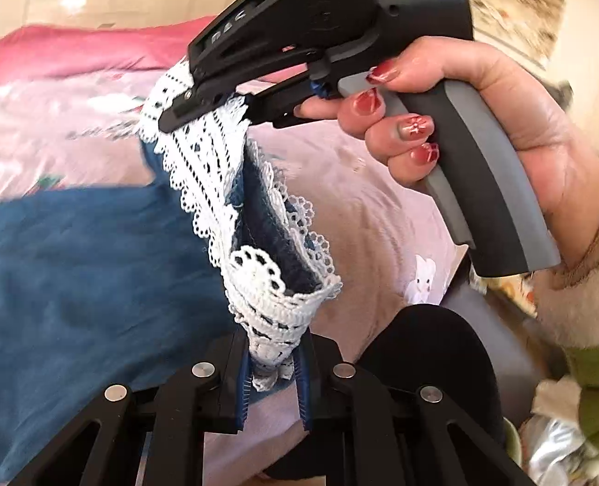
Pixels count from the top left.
Q: Distance of the pants near (41, 268) from the lens?
A. 197 millimeters
B. 123 millimeters
A: B.
Q: Can you tell how far point (342, 328) is from the camera?
A. 143 millimeters
B. 216 millimeters
A: B.
Q: What's nearer the camera in this picture, point (53, 264) or point (71, 230)?
A. point (53, 264)
B. point (71, 230)
A: A.
Q: Please determine whether point (75, 252) is closer to the camera than point (171, 398).
A. Yes
B. No
A: B.
Q: I want to know how far point (342, 328) is from point (75, 252).
A. 631 millimeters
B. 202 millimeters
C. 357 millimeters
A: B.
Q: Could you check if point (92, 105) is closer to the camera than 580 millimeters?
A. Yes
B. No
A: A.
Q: The pants near (41, 268) and point (92, 105): distance?
A. 385 millimeters
B. 1367 millimeters
C. 588 millimeters
D. 896 millimeters
A: A.
Q: Give the 3D distance separating point (171, 398) and point (327, 5).
A. 76 millimeters
B. 133 millimeters
A: B.
